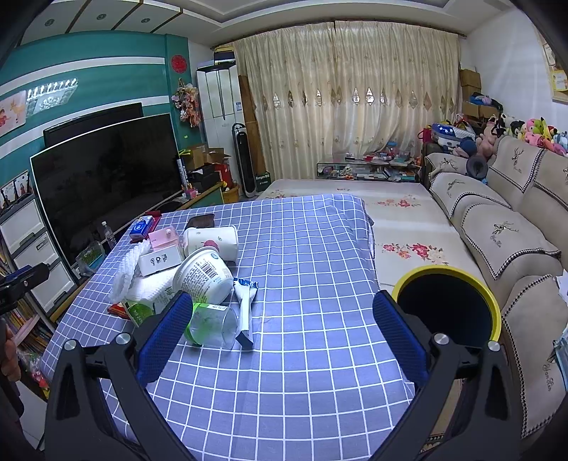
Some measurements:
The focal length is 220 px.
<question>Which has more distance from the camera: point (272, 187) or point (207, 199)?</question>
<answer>Point (272, 187).</answer>
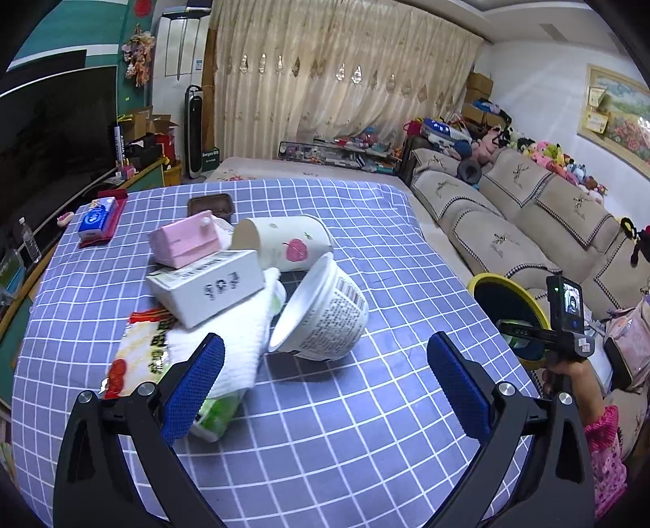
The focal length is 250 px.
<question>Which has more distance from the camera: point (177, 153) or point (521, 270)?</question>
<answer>Point (177, 153).</answer>
